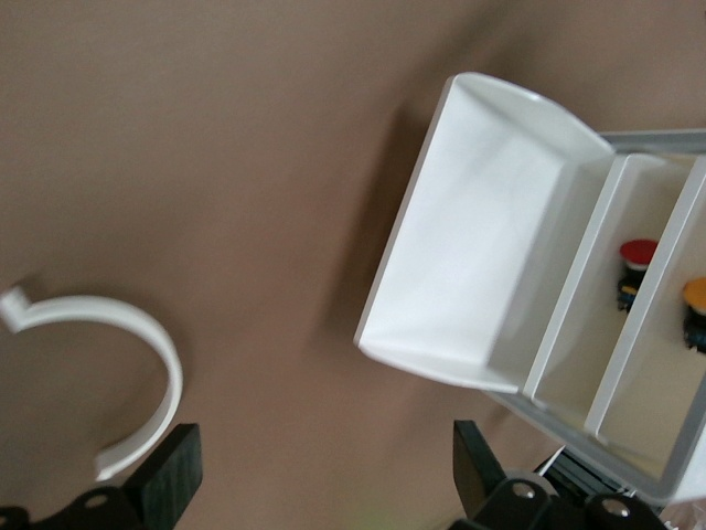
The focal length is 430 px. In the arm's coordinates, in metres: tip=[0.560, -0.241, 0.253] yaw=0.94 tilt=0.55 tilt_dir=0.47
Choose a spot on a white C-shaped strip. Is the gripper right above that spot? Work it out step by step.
White C-shaped strip: at (20, 314)
Spot straight below the gripper: (204, 260)
Gap right in the picture ~ -0.138 m
Gap up in the picture ~ -0.016 m
Picture right, in the arm's axes = (cos(yaw), sin(yaw)) = (cos(0.94), sin(0.94)) = (0.590, 0.808)
Picture up, in the arm's axes = (-sin(yaw), cos(yaw)) = (-0.808, 0.590)
Move = gap right * picture right + gap up * picture up = -0.138 * (0.590, 0.808) + (-0.016) * (-0.808, 0.590) = (-0.068, -0.121) m
Goal = tip + move = (0.560, -0.241) + (-0.068, -0.121) = (0.492, -0.362) m
Length of the move = sqrt((-0.068)**2 + (-0.121)**2) = 0.139 m
Lined up (within 0.02 m)? 0.139 >= 0.02, so no
